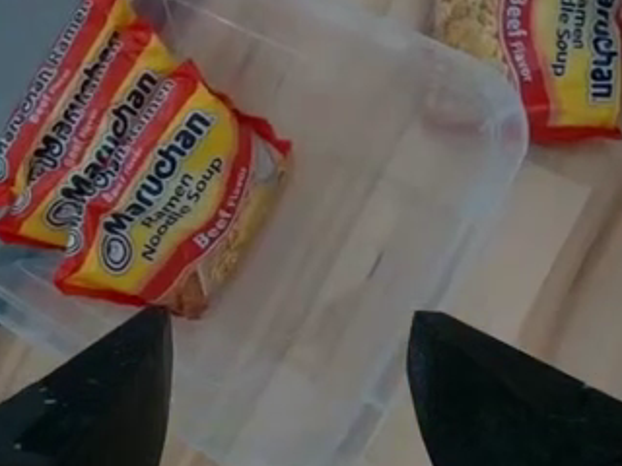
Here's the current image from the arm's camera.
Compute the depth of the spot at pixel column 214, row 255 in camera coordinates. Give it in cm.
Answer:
about 37.1 centimetres
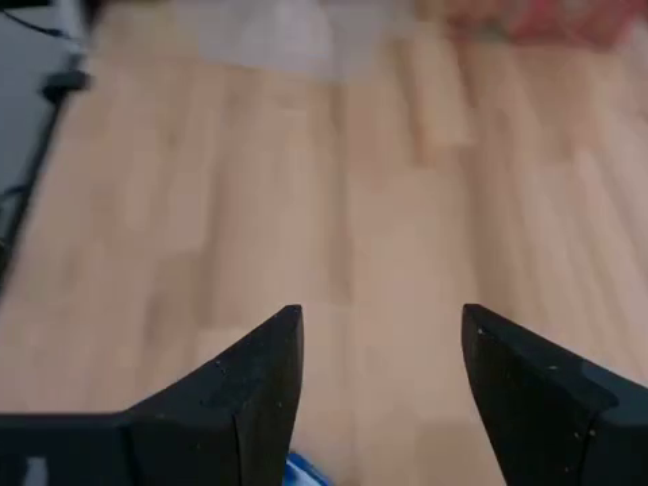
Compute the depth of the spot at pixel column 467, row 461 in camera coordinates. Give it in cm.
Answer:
about 31.8 centimetres
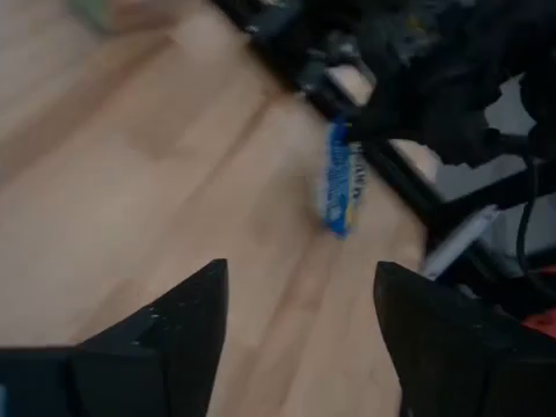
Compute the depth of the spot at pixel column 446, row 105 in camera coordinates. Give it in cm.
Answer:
about 31.8 centimetres
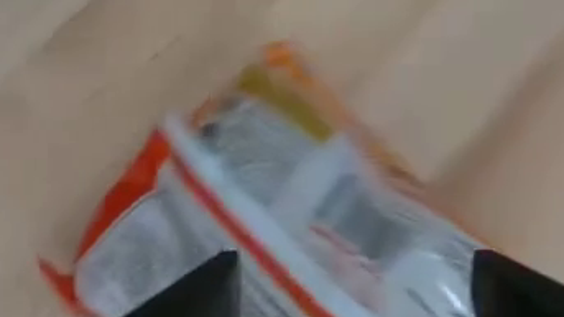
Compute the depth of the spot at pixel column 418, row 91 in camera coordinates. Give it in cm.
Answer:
about 20.8 centimetres
